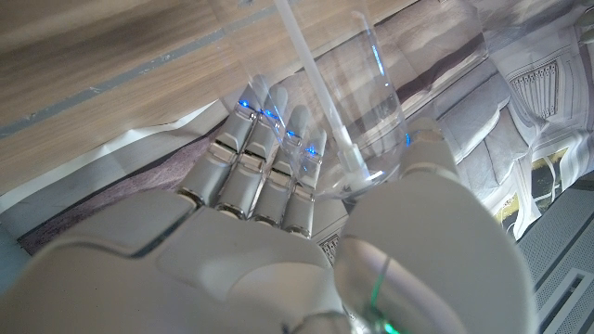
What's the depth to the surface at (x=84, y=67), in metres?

0.145 metres.

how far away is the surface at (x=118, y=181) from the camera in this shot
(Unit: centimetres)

31.4 centimetres.

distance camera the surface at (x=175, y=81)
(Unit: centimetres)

24.9 centimetres.

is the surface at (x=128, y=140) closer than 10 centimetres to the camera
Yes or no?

No.

